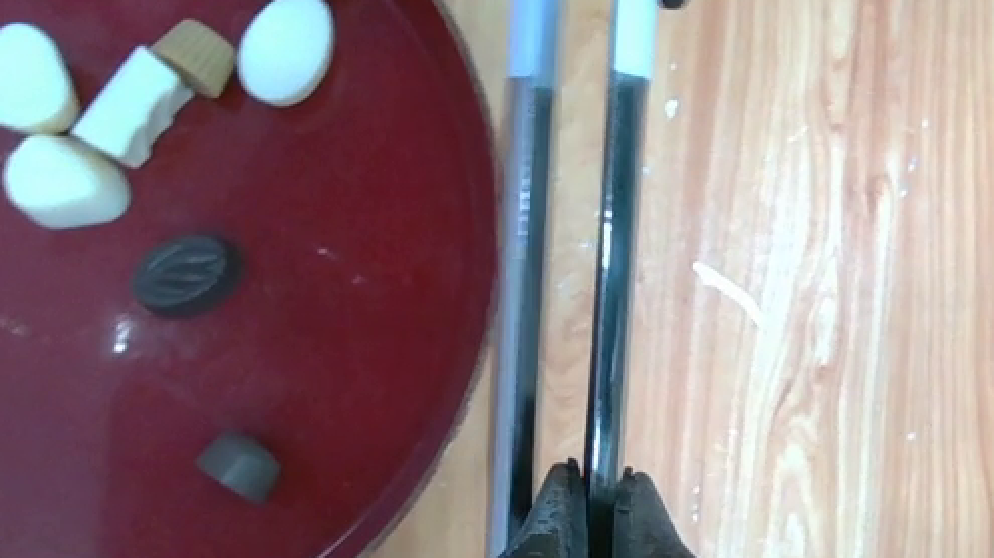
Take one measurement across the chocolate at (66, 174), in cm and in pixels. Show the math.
Real span ≈ 2.9 cm
Opposite edges: (66, 137), (66, 227)
Apparent span = 227 - 137 = 90 px
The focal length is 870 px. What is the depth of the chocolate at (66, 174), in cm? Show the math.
Distance from the camera = focal length × real span / apparent span = 870 × 2.9 / 90 = 28.0 cm
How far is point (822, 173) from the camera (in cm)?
32.5
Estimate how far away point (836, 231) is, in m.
0.325
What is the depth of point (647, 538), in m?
0.108
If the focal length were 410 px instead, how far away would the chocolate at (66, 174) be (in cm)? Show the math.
Distance from the camera = focal length × real span / apparent span = 410 × 2.9 / 90 = 13.2 cm
